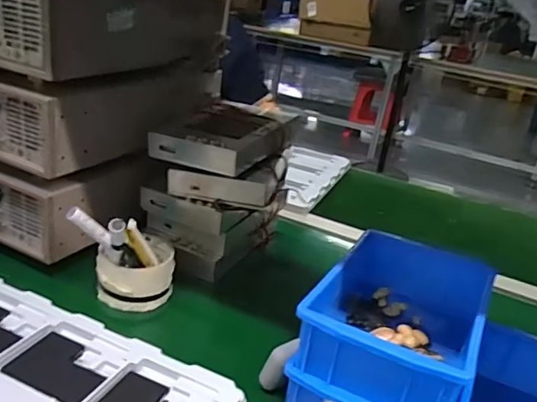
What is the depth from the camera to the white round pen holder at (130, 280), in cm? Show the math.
Opposite edges: (95, 269), (175, 269)
Real size across the view ≈ 9.2 cm
Apparent size = 175 − 95 = 80 px
Focal length ≈ 530 px
Depth = focal length × real size / apparent size = 530 × 9.2 / 80 = 61.0 cm
